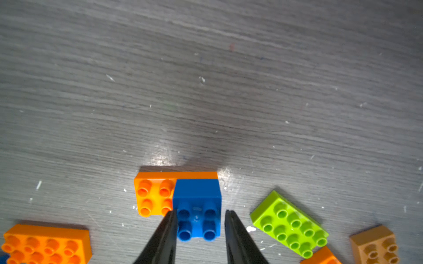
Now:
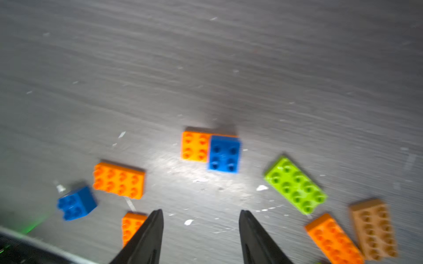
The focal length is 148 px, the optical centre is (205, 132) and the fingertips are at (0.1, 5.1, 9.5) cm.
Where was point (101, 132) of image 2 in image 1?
[5, 185]
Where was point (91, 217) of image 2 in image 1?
out of view
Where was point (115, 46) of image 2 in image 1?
out of view
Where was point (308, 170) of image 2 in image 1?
[306, 204]
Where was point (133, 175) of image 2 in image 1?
[68, 240]
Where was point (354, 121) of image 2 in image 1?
[366, 140]
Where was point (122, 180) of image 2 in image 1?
[53, 248]
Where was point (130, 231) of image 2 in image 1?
out of view
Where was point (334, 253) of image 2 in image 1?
out of view
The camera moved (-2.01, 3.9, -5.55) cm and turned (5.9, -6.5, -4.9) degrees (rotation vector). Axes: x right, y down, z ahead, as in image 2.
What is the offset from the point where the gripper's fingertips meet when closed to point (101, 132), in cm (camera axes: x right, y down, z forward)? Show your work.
Match in image 1: (5, 185)
Lens distortion: small
Corrected for the turn = (5, 185) rotated by (-5.9, 6.5, 4.9) degrees = (37, 179)
Disparity in x = 37 - 101 = -64 px
Pixels from centre = 37 - 205 = -168 px
Depth = (focal length * move right - pixels from centre * move ahead) / disparity = (148 * (-2.01) - (-168) * (-5.55)) / (-64) = (-297.48 - 932.4) / (-64) = -1229.88 / (-64) = 19.2 cm
Right of the camera = (x - centre x) * depth / focal length = (101 - 205) * 19.2 / 148 = -13.5 cm
Down from the camera = (y - centre y) * depth / focal length = (132 - 132) * 19.2 / 148 = 0.0 cm
From the fingertips = (right, down, depth) - fingertips = (-13.5, 0.0, 19.2) - (0.1, 5.1, 9.5) = (-13.6, -5.1, 9.7) cm
Would closing now pinch that exact spot? no
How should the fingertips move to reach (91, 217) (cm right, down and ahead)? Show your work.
Match in image 1: out of view, so can't triangulate
Depth by eye ~ 21.7 cm
Right of the camera ~ -16.6 cm
Down from the camera ~ 11.5 cm
From the fingertips = (right, down, depth) - fingertips = (-16.6, 11.5, 21.7) - (0.1, 5.1, 9.5) = (-16.7, 6.4, 12.2) cm
Would closing now pinch that exact spot? no
